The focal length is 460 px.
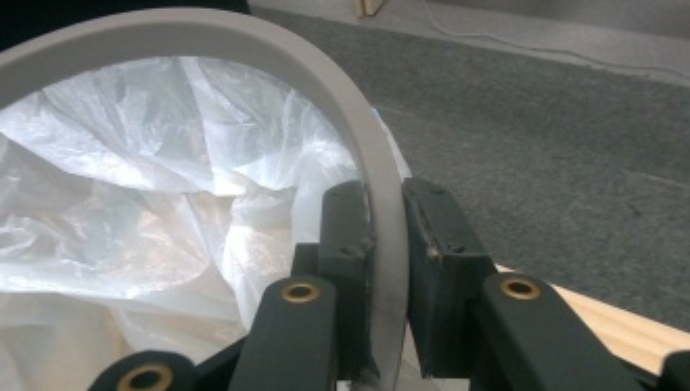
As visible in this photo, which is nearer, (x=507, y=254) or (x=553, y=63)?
(x=507, y=254)

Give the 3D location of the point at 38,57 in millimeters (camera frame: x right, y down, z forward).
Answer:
(-123, -56, 179)

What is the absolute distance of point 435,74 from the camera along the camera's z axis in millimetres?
1430

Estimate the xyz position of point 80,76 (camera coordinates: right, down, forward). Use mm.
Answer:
(-111, -50, 187)

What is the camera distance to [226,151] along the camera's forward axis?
7.31 inches

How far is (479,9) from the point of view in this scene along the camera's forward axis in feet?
5.211

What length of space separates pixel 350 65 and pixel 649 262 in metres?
1.012

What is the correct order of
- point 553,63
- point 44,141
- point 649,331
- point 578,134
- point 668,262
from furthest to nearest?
point 553,63 → point 578,134 → point 668,262 → point 649,331 → point 44,141

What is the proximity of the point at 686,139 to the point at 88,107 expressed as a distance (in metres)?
1.380

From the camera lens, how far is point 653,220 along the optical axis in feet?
3.436

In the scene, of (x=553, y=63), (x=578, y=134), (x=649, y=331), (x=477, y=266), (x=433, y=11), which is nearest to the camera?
(x=477, y=266)

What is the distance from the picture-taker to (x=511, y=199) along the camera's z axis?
113.5 centimetres

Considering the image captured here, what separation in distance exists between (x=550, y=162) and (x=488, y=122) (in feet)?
0.676

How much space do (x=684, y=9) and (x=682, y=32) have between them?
121 millimetres

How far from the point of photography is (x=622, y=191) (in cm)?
110.0

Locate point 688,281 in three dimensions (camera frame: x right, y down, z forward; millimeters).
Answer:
(723, 180, 961)

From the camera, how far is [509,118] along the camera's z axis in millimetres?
1282

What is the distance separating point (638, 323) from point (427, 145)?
3.181 feet

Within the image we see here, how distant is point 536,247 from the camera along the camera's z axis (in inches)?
41.55

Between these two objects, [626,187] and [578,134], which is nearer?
[626,187]

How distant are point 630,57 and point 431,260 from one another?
158.5cm

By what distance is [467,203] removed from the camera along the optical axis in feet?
3.762

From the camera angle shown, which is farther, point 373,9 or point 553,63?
point 373,9
